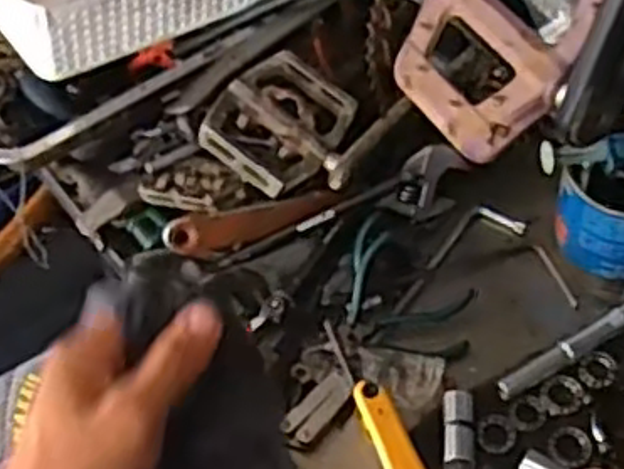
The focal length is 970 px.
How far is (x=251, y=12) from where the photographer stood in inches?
32.34

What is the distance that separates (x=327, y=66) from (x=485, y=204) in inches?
6.83

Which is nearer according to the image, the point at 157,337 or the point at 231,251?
the point at 157,337

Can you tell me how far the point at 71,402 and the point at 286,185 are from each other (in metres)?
0.340

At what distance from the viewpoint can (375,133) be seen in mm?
750

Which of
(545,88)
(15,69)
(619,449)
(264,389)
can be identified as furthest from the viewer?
(15,69)

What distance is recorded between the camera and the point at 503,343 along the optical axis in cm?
72.7

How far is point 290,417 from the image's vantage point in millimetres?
682

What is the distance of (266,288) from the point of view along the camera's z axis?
73.9cm

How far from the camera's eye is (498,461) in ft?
2.140

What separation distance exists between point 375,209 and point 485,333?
0.416 ft

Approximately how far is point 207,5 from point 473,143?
1.337ft

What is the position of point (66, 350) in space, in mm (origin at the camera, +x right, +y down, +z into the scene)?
(-109, 53, 453)

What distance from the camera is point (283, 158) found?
0.744m

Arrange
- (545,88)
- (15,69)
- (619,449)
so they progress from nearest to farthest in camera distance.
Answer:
(545,88)
(619,449)
(15,69)

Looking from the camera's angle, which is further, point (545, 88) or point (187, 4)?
point (187, 4)

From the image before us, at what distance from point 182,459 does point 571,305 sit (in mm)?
384

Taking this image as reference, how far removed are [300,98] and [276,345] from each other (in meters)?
0.195

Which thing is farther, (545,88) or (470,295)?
(470,295)

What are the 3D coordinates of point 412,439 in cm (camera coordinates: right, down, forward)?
(7.0, 14.3, 66.8)

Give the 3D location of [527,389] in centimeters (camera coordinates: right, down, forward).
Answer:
(15.6, 11.3, 68.8)

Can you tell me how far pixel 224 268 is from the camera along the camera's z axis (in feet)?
2.453

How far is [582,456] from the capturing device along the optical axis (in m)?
0.656
